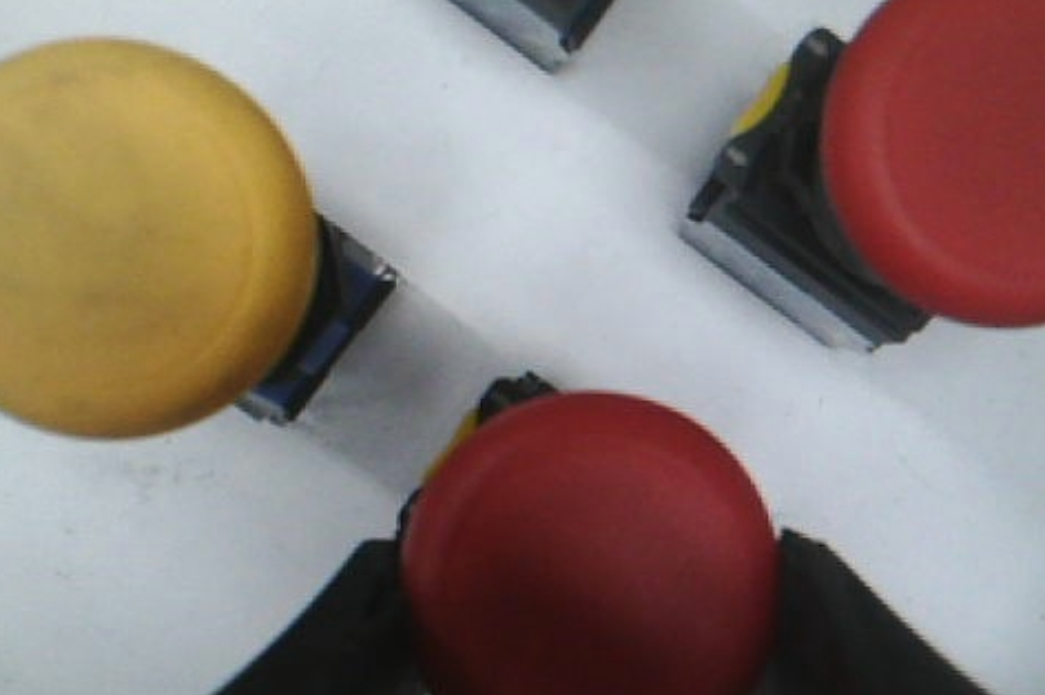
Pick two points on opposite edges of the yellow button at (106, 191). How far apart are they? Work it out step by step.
Actual size ≈ 3.7 cm
Edges: (106, 40), (106, 434)
Size in the image = 434 - 40 = 394 px
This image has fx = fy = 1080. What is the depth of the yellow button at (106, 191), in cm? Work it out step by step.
Distance = focal length * actual size / size in the image = 1080 * 3.7 / 394 = 10.1 cm
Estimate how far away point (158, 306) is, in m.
0.102
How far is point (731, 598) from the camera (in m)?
0.112
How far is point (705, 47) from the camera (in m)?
0.182
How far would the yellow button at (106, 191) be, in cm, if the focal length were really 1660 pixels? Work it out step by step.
Distance = focal length * actual size / size in the image = 1660 * 3.7 / 394 = 15.6 cm
